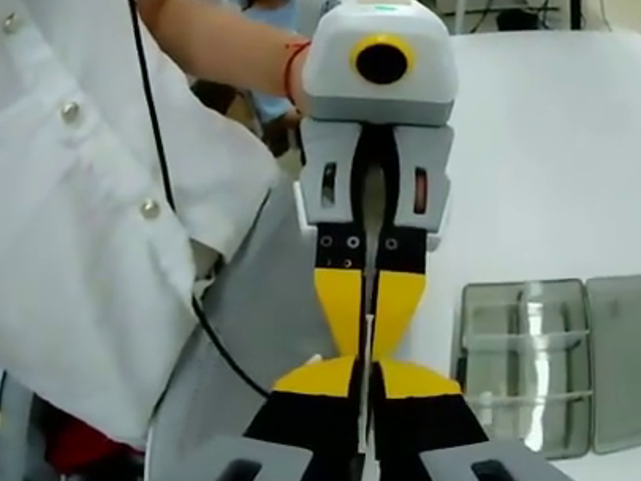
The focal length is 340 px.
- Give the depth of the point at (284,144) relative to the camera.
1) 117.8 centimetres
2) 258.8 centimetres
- 1)
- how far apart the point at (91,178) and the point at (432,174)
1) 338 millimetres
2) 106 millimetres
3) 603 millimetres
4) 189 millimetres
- 4)
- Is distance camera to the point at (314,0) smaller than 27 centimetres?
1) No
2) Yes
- 2)
